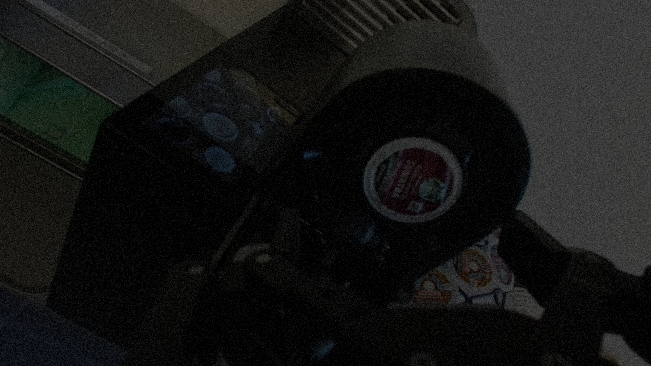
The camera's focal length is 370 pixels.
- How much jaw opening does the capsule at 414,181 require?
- Roughly 5.1 cm.
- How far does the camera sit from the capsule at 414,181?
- That's 19.4 cm.
